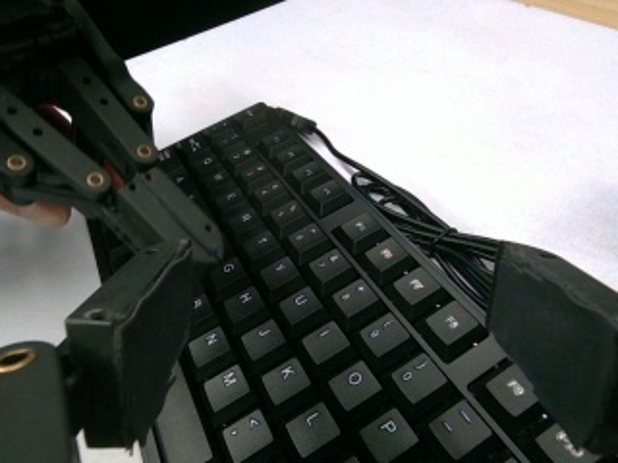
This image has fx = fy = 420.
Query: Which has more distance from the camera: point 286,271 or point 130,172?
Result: Point 286,271
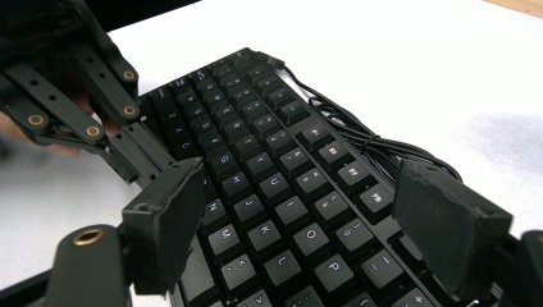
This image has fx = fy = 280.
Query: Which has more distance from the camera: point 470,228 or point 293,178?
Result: Point 293,178
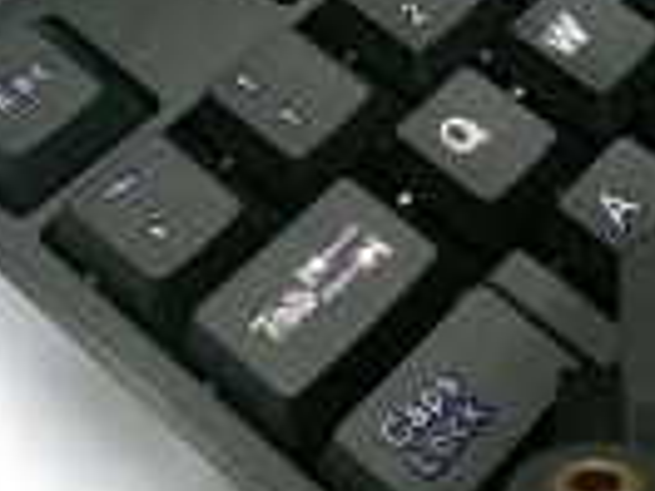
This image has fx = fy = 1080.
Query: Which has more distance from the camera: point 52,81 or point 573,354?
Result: Point 52,81
